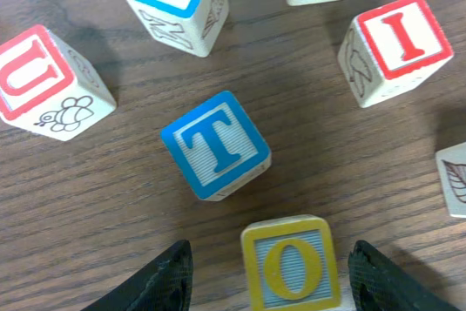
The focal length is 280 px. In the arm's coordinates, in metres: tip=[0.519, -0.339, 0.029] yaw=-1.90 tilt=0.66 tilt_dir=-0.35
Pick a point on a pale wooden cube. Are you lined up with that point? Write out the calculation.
Pale wooden cube: pixel (395, 49)
Spot straight below the gripper: (265, 257)
Gap right in the image ≈ 0.046 m
Gap up in the image ≈ 0.074 m
Image right, in the arm's axes = (cos(yaw), sin(yaw)) = (cos(-1.90), sin(-1.90)) = (-0.323, -0.946)
Image up, in the arm's axes = (-sin(yaw), cos(yaw)) = (0.946, -0.323)
Move = gap right * image right + gap up * image up = 0.046 * (-0.323, -0.946) + 0.074 * (0.946, -0.323) = (0.055, -0.067) m
Target = tip + move = (0.519, -0.339) + (0.055, -0.067) = (0.574, -0.406) m
Distance to move = sqrt(0.055^2 + (-0.067)^2) = 0.087 m
Lined up (within 0.02 m)? 0.087 >= 0.02, so no
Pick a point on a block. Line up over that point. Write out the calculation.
Block: pixel (50, 96)
Spot straight below the gripper: (265, 257)
Gap right in the image ≈ -0.079 m
Gap up in the image ≈ 0.054 m
Image right, in the arm's axes = (cos(yaw), sin(yaw)) = (cos(-1.90), sin(-1.90)) = (-0.323, -0.946)
Image up, in the arm's axes = (-sin(yaw), cos(yaw)) = (0.946, -0.323)
Move = gap right * image right + gap up * image up = -0.079 * (-0.323, -0.946) + 0.054 * (0.946, -0.323) = (0.077, 0.057) m
Target = tip + move = (0.519, -0.339) + (0.077, 0.057) = (0.596, -0.282) m
Distance to move = sqrt(0.077^2 + 0.057^2) = 0.096 m
Already lined up (within 0.02 m)? 0.096 >= 0.02, so no
